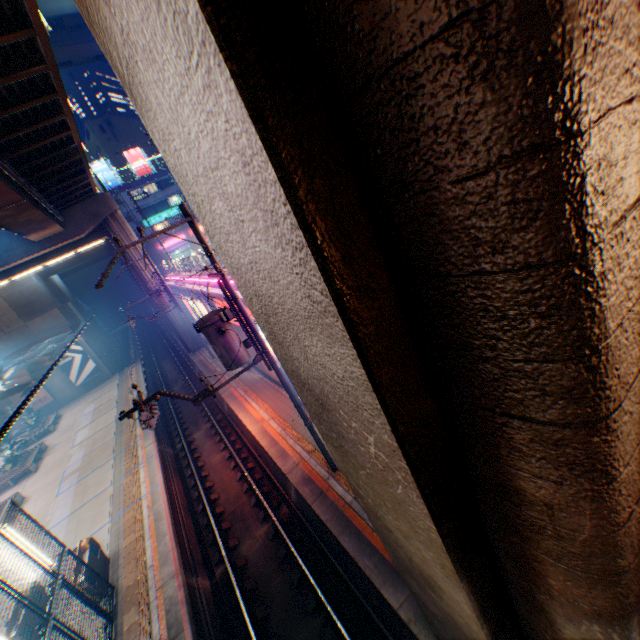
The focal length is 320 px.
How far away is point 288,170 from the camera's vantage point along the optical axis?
4.36 ft

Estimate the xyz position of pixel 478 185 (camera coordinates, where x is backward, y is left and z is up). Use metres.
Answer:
(-1.11, -0.55, 0.47)

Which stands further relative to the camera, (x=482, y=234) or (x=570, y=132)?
(x=482, y=234)

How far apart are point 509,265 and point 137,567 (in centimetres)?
1566

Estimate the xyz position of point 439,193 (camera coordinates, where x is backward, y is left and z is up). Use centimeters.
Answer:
(-122, -45, 48)

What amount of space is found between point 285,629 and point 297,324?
36.9 feet

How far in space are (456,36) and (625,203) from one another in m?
0.88

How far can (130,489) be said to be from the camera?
1594cm

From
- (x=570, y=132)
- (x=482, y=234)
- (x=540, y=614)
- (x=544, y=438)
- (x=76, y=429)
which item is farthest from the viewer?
(x=76, y=429)

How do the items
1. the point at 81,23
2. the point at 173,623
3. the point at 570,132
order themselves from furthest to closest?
1. the point at 81,23
2. the point at 173,623
3. the point at 570,132

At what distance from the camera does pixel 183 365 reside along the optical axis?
33.2 m

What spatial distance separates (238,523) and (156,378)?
2525cm

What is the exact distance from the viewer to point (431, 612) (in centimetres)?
414

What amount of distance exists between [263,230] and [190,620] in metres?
12.3

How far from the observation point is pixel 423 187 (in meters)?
1.25

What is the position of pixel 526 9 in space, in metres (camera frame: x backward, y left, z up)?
(-0.85, -0.55, 0.83)

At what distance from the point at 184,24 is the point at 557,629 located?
14.4 ft

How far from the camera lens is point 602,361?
129cm

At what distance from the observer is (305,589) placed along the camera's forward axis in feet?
32.1

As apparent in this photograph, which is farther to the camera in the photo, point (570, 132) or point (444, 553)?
point (444, 553)

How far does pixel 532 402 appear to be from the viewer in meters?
1.46

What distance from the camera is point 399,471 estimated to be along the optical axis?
2.11m

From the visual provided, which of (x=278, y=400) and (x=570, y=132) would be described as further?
(x=278, y=400)
